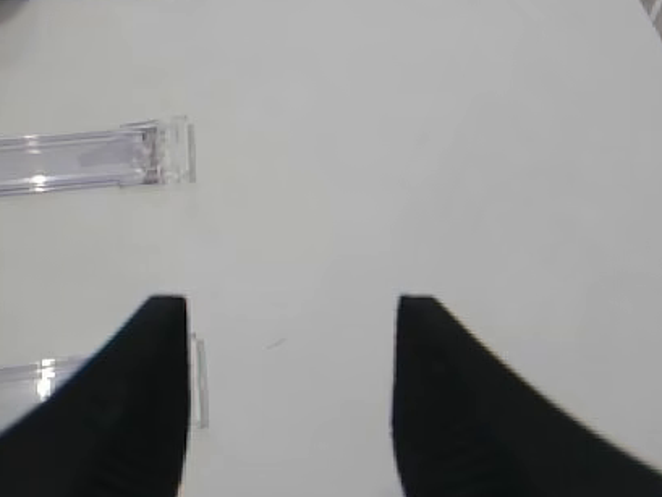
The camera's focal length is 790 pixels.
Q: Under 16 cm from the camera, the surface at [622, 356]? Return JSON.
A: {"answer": false}
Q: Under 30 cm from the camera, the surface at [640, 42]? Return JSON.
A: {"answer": false}
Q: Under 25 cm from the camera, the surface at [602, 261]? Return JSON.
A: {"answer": false}
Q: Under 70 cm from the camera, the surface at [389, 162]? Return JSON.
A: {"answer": true}
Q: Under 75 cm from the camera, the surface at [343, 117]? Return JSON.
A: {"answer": true}
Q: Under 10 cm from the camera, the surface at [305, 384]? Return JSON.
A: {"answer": false}
